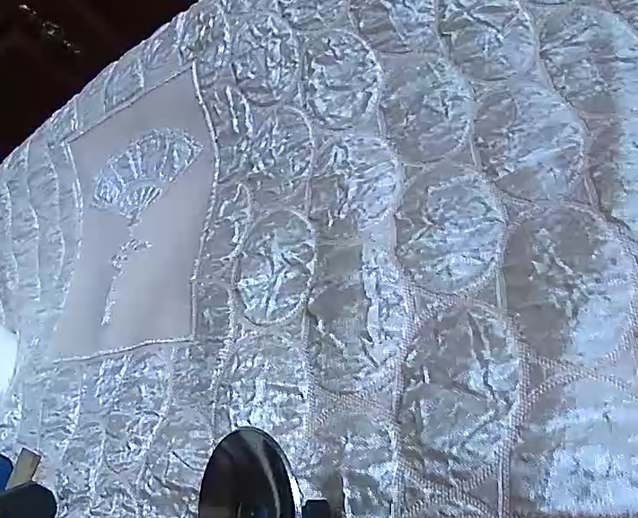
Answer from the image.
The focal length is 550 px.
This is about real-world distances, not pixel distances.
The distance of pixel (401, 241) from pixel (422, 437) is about 5.7 centimeters.
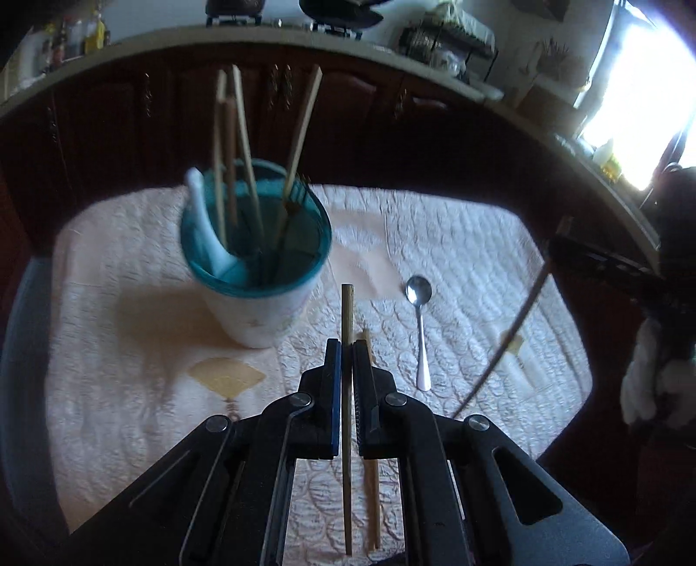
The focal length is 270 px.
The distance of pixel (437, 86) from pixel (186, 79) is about 84.5 centimeters.
